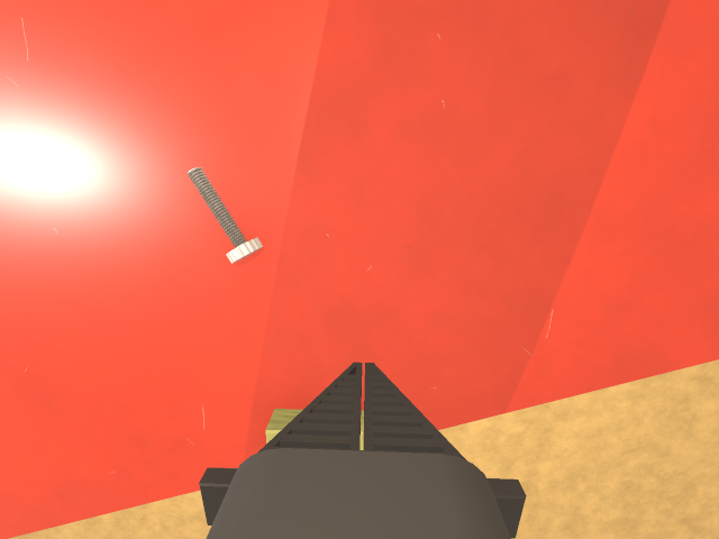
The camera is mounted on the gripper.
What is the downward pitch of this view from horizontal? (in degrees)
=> 78
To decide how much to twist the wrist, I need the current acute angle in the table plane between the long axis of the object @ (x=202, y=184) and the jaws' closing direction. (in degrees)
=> 60
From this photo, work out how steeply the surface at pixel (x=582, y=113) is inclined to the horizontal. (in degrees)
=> 0
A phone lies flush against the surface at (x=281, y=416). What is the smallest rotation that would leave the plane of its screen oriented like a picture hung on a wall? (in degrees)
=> 0
